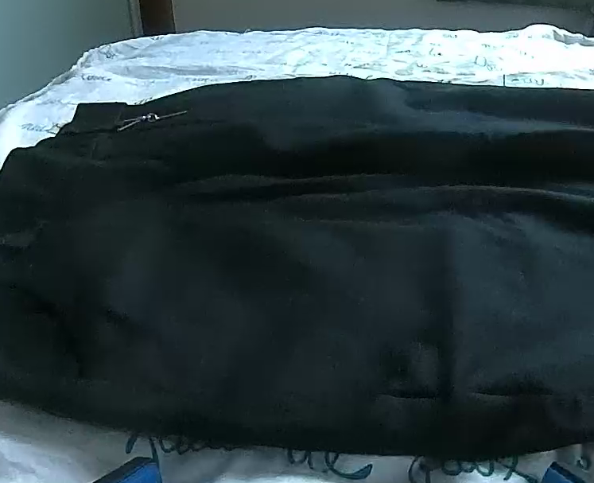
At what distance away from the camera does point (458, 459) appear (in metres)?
0.15

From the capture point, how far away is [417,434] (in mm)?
155

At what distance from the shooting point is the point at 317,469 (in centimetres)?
15.3

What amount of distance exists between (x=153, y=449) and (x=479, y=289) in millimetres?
123

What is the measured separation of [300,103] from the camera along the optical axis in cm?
39.8

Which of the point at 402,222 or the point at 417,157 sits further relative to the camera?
the point at 417,157

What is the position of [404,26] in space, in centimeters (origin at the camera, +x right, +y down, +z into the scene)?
(26.9, -57.5, 148.1)

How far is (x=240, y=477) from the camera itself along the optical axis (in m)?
0.15

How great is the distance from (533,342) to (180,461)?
0.12 meters

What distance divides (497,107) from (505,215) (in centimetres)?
17.0

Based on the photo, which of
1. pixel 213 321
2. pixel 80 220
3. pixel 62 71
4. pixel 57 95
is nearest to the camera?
pixel 213 321

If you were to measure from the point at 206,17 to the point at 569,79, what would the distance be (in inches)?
52.11

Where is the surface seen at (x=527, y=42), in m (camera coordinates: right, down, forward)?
(0.271, -0.251, 0.656)

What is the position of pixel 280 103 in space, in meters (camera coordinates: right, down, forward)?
(-0.012, -0.094, 0.399)

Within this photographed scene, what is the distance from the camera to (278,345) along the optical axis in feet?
0.61

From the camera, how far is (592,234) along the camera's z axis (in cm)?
23.3

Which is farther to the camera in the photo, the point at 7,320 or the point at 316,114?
the point at 316,114

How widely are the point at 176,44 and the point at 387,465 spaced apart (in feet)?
2.21

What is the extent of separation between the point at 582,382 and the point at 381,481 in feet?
0.22

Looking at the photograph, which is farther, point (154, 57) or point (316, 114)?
point (154, 57)

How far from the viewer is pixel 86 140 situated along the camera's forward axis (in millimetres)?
373

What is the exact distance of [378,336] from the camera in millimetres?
187

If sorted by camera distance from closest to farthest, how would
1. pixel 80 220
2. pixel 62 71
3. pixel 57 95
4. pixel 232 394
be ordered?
pixel 232 394 < pixel 80 220 < pixel 57 95 < pixel 62 71
